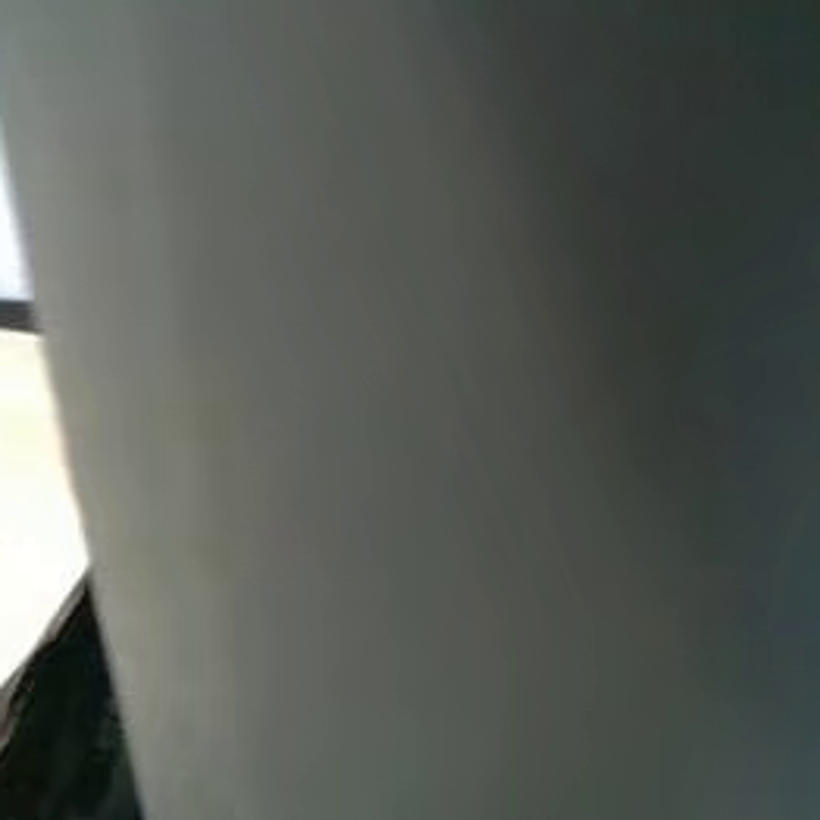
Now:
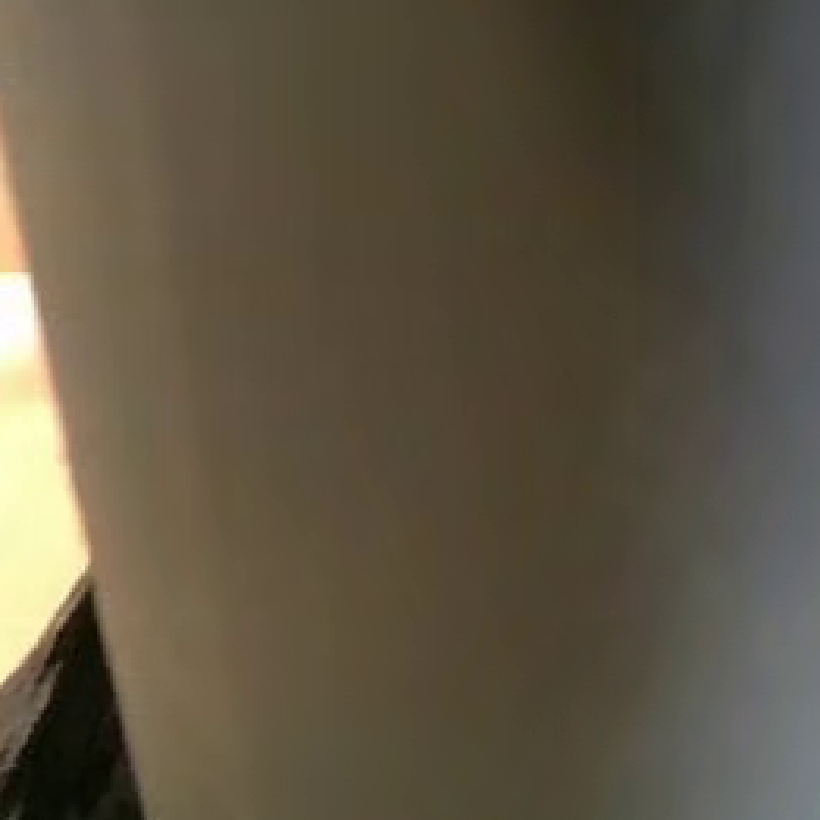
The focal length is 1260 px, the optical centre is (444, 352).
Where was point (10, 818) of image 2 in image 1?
on the gripper
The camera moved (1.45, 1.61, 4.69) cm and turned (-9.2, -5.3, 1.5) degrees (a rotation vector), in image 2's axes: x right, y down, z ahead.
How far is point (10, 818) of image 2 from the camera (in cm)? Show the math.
Same point in image 1: it moves with the camera, so can't triangulate
Depth ≈ 6.0 cm
